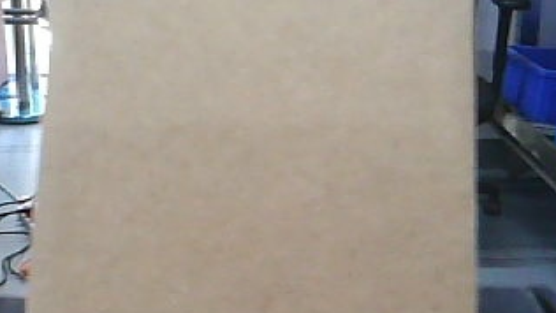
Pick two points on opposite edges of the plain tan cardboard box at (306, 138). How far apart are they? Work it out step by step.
True size ≈ 4.2 cm
Endpoints: (45, 137), (474, 140)
Size in pixels = sqrt((474 - 45)^2 + (140 - 137)^2) = 429 px
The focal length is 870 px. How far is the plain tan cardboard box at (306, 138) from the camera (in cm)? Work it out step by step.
Distance = focal length * true size / size in pixels = 870 * 4.2 / 429 = 8.5 cm
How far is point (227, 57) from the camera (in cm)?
8.6
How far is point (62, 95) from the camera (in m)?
0.087
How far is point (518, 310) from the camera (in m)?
0.094
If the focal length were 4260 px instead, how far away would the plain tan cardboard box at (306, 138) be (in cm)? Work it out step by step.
Distance = focal length * true size / size in pixels = 4260 * 4.2 / 429 = 41.7 cm
